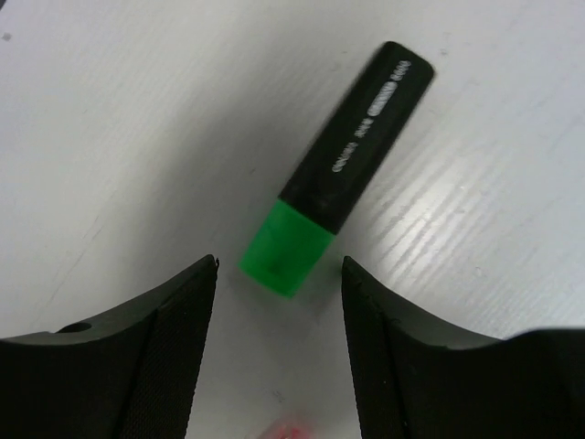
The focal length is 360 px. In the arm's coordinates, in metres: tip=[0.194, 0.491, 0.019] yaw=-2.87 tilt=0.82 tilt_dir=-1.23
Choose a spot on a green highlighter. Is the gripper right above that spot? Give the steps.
Green highlighter: pixel (312, 209)
Spot straight below the gripper: (277, 264)
Error right in the image: about 0.014 m
Error up in the image: about 0.024 m
Image right, in the arm's axes = (cos(yaw), sin(yaw)) = (cos(-2.87), sin(-2.87)) = (-0.963, -0.268)
Image up, in the arm's axes = (-sin(yaw), cos(yaw)) = (0.268, -0.963)
Move = error right * image right + error up * image up = 0.014 * (-0.963, -0.268) + 0.024 * (0.268, -0.963) = (-0.007, -0.027) m
New position = tip + move = (0.194, 0.491) + (-0.007, -0.027) = (0.187, 0.464) m
Distance to move = sqrt((-0.007)^2 + (-0.027)^2) = 0.028 m
Lined up (within 0.02 m)? 0.028 >= 0.02, so no
